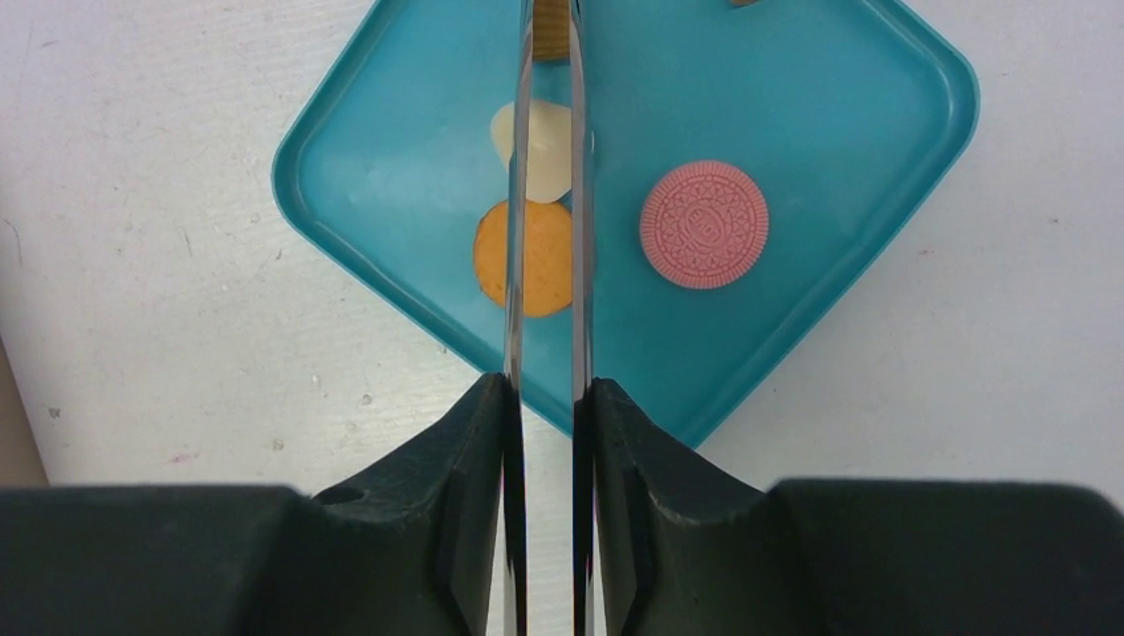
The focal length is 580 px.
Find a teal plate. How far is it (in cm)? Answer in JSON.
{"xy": [813, 92], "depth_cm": 19.8}
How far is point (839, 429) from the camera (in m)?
0.223
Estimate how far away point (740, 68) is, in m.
0.198
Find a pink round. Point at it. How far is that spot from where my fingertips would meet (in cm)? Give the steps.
Where the fingertips would meet: at (546, 387), depth: about 14.9 cm
Pink round: at (704, 219), depth: about 20.1 cm
Ahead = object depth - fingertip depth = 20.1 - 14.9 = 5.2 cm
Right of the fingertips: about 5.4 cm
Down from the fingertips: about -5.2 cm
Distance = sqrt(ahead^2 + right^2 + down^2) = sqrt(5.2^2 + 5.4^2 + (-5.2)^2) = 9.1 cm
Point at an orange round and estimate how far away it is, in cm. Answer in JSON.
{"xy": [548, 265], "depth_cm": 20.3}
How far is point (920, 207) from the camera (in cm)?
20.6
